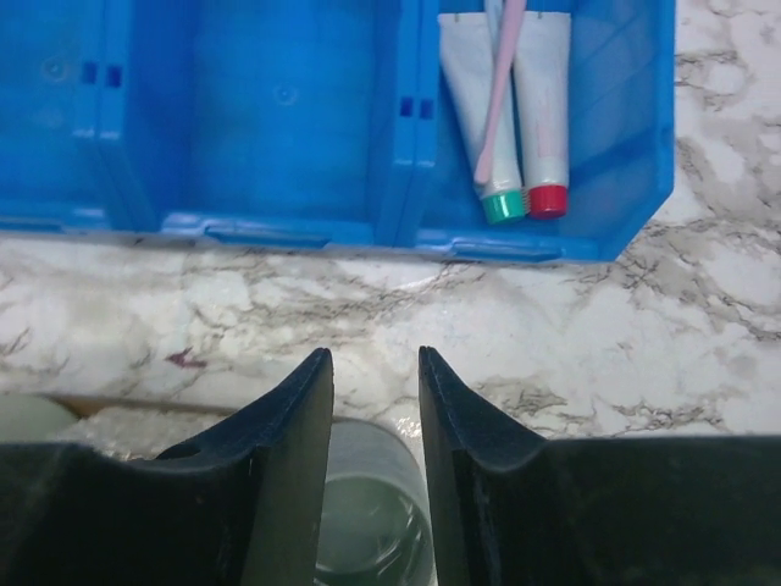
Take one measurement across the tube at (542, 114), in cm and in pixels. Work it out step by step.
Actual span ≈ 3.5 cm
Edges: (519, 114), (567, 115)
Apparent span = sqrt((567 - 519)^2 + (115 - 114)^2) = 48 px
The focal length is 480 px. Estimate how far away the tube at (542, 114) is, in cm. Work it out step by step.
Distance = focal length * actual span / apparent span = 480 * 3.5 / 48 = 35.0 cm
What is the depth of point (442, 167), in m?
0.361
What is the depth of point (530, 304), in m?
0.374
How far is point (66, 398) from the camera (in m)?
0.318
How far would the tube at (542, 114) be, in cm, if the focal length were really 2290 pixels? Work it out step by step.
Distance = focal length * actual span / apparent span = 2290 * 3.5 / 48 = 167.0 cm
